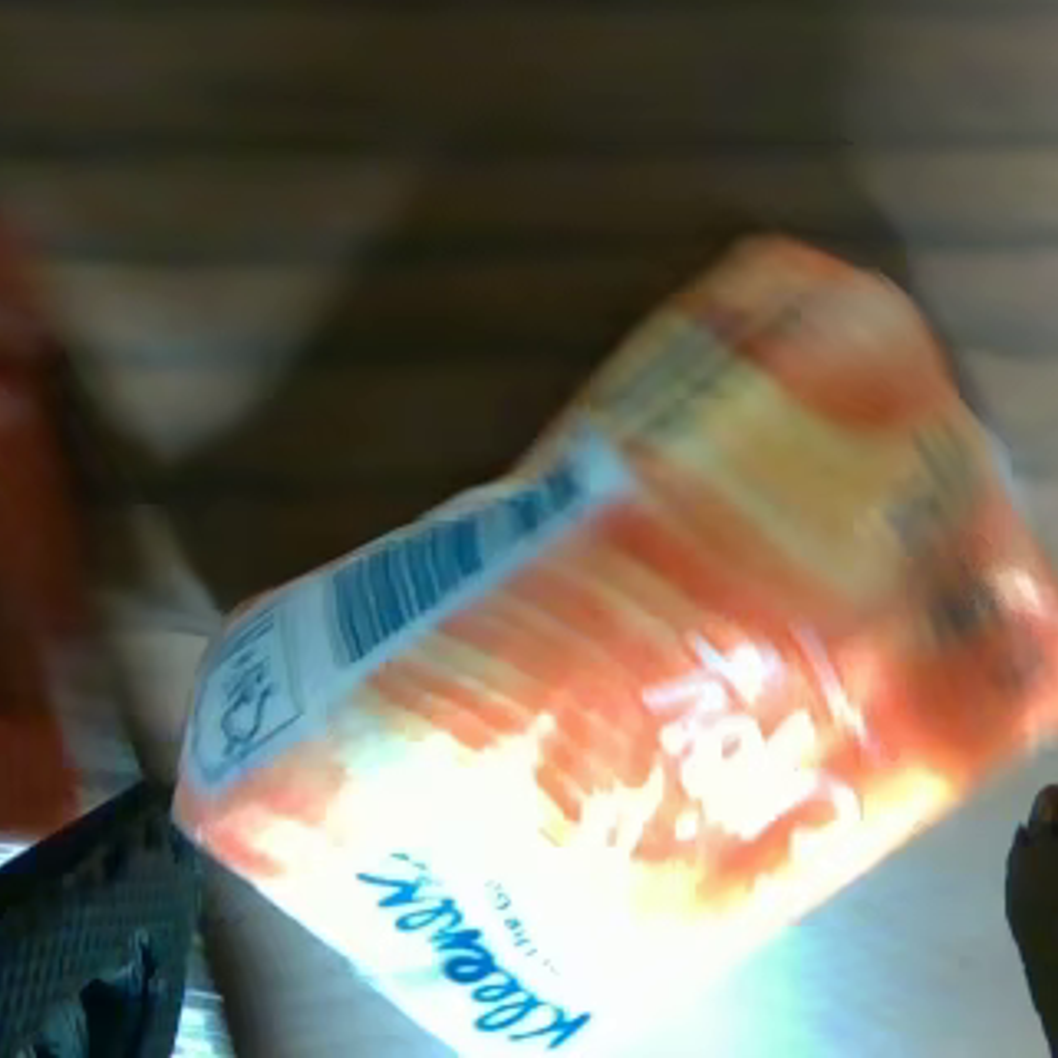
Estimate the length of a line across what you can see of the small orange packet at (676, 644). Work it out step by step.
True size ≈ 7.1 cm
Opposite edges: (291, 911), (982, 433)
Size in the image = √((982 - 291)² + (911 - 433)²) = 840 px
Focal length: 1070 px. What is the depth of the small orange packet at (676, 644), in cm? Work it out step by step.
Distance = focal length · true size / size in the image = 1070 · 7.1 / 840 = 9.0 cm
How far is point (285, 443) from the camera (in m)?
0.109
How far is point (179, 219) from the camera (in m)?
0.099
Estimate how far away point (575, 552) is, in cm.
8.4
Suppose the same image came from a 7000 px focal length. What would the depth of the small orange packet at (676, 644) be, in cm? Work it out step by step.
Distance = focal length · true size / size in the image = 7000 · 7.1 / 840 = 59.2 cm
